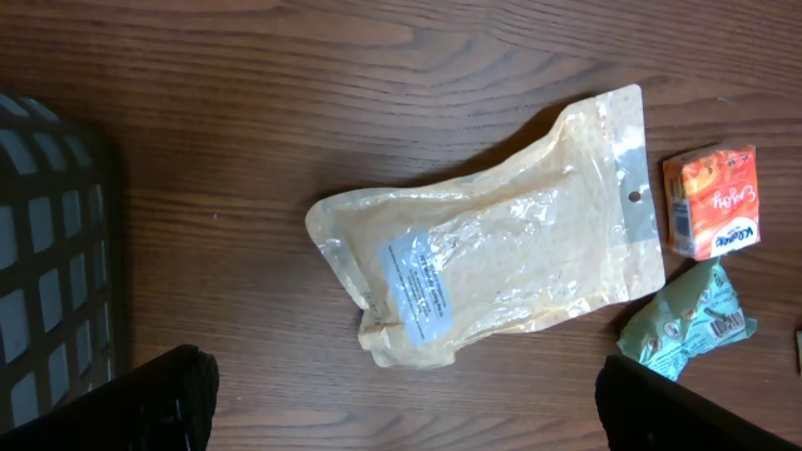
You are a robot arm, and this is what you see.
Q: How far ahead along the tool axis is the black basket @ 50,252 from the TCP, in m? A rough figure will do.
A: 0.08
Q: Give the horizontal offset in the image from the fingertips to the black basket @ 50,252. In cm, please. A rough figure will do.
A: left 16
